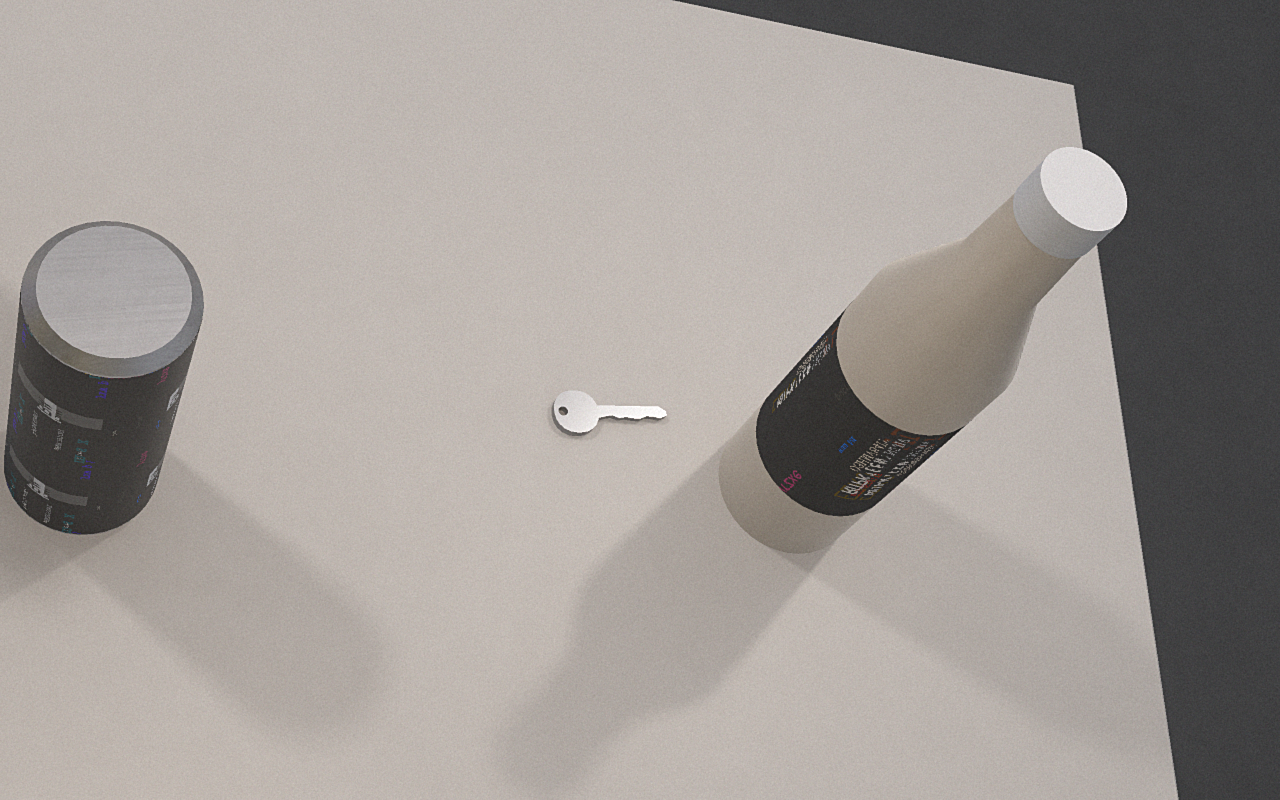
### distance from camera to the key at column 590, row 413? Measure in mm.
Approximately 743 millimetres.

### what is distance of the bottle at column 912, row 360 to the camera
Measure in mm.
Approximately 625 millimetres.

### Which object lies further away from the lens, pixel column 885, row 446 or the can at column 98, row 373?
Pixel column 885, row 446.

### Find the depth of pixel column 830, row 306. Measure in mm.
Approximately 811 millimetres.

### i need the depth for pixel column 34, row 426
Measure in mm.
Approximately 590 millimetres.

### Pixel column 1238, row 35 is how far from the camera? Measure in mm.
Approximately 2064 millimetres.

### What depth does the camera see pixel column 811, row 570 at? Measure in mm.
Approximately 750 millimetres.

